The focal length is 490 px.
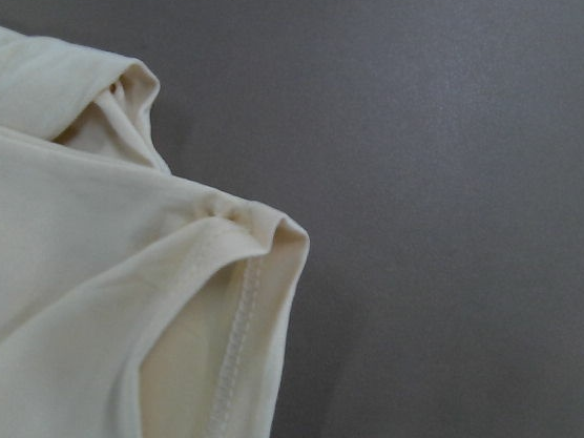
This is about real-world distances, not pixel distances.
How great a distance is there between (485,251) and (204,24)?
0.138 m

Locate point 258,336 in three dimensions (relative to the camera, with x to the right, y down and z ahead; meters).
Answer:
(-0.011, 0.038, 0.159)

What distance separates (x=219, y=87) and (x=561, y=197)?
0.138 m

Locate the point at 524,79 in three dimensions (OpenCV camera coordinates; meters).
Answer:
(0.092, -0.055, 0.191)

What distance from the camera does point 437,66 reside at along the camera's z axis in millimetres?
190

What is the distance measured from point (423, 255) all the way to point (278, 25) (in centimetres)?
10.4

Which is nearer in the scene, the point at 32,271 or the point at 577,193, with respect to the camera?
the point at 32,271

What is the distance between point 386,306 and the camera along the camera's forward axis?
176 mm

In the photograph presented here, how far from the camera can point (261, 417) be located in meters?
0.156

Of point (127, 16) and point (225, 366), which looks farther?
point (127, 16)

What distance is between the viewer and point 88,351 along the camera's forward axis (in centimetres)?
15.6

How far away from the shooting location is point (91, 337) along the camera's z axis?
0.155 metres

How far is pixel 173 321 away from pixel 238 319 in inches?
0.84

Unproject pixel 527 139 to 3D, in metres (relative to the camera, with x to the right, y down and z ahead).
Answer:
(0.092, -0.031, 0.188)

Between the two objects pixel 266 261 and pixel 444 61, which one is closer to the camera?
pixel 266 261

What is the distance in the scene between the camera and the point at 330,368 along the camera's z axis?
0.566 ft

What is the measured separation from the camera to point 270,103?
18.5 cm

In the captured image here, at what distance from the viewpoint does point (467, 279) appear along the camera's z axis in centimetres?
18.0

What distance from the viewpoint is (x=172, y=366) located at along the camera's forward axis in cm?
16.0

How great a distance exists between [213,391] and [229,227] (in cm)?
5.4

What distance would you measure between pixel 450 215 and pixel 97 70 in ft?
0.445
